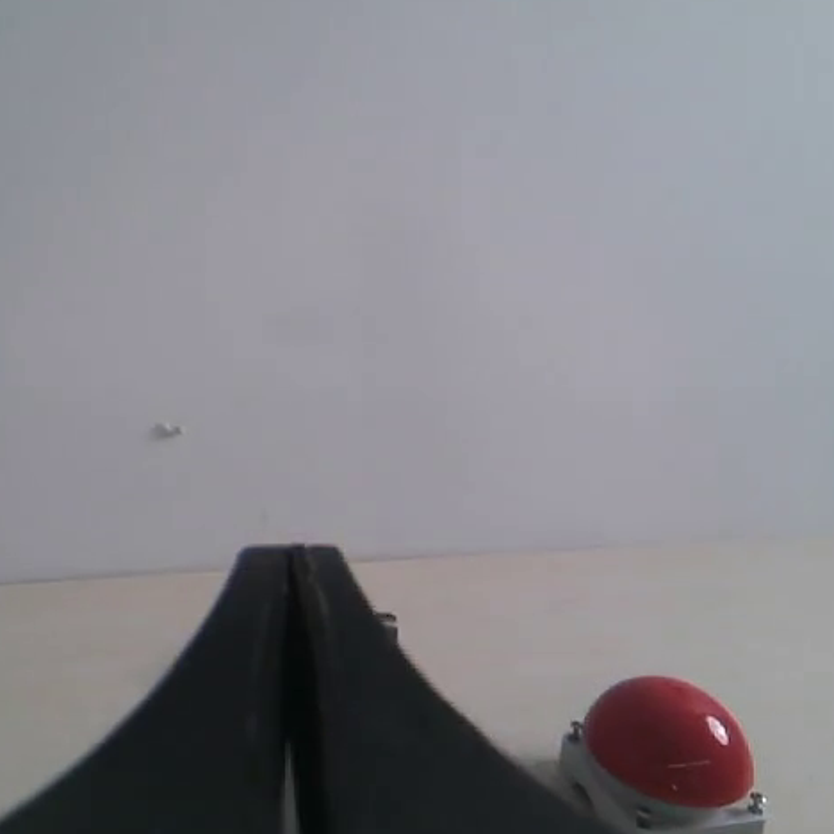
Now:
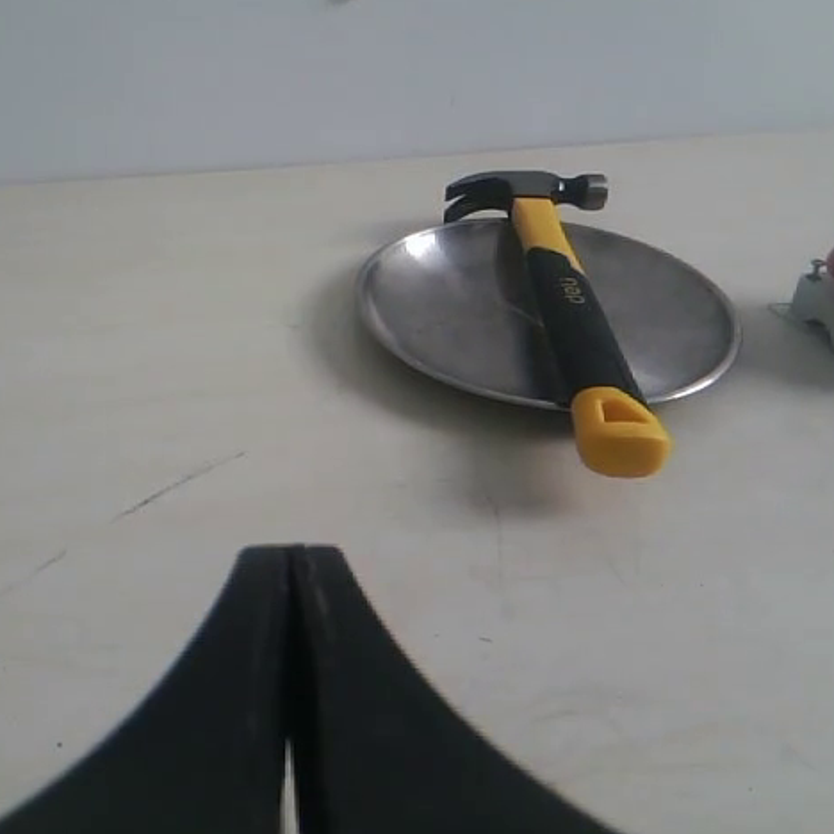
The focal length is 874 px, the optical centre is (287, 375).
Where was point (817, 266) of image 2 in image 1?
[575, 728]
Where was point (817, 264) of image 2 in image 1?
[575, 726]
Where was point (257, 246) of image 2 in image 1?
[66, 676]
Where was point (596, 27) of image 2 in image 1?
[389, 466]
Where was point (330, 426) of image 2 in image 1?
out of view
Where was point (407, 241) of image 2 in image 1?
hidden
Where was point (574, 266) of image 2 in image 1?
hidden
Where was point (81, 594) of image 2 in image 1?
out of view
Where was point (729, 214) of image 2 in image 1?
[506, 649]
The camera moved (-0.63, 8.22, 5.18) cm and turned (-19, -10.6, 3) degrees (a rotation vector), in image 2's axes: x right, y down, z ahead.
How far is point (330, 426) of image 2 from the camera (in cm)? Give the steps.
Match in image 1: out of view, so can't triangulate
Depth by eye ~ 41.5 cm
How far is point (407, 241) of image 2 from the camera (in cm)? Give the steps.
Match in image 1: hidden, so can't triangulate
Depth by eye ~ 53.2 cm
